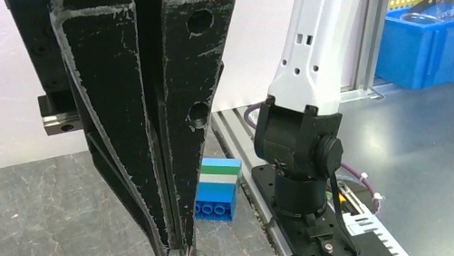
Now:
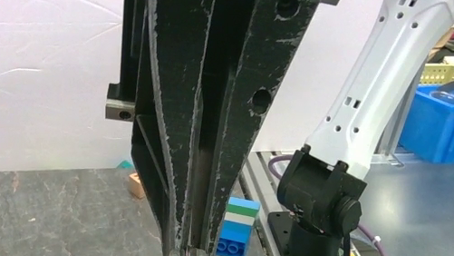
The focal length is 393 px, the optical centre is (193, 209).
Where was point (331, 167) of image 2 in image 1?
[301, 114]
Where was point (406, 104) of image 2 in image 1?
[377, 32]
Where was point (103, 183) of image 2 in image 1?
[81, 167]
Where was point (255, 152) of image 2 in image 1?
[231, 110]
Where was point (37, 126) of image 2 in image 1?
[3, 120]
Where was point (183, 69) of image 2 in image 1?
moved
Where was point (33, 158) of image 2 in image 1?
[6, 154]
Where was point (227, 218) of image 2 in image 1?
[210, 180]
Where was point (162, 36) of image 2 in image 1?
moved
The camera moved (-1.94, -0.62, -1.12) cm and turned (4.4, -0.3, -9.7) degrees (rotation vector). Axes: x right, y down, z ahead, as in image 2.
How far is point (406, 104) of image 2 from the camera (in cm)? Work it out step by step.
Match in image 1: (377, 32)
Lens distortion: small
With the camera's turn undone = (377, 32) rotated by (-4.4, 0.3, 9.7) degrees = (398, 99)
Shift in x = 398 - 406 = -8 px, too small to triangulate
Estimated depth: about 72.0 cm
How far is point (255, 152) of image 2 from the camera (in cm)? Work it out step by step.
Match in image 1: (231, 110)
Lens distortion: small
With the camera's turn undone = (231, 110) rotated by (-4.4, 0.3, 9.7) degrees = (246, 149)
Shift in x = 246 - 255 = -9 px, too small to triangulate
Estimated depth: about 76.6 cm
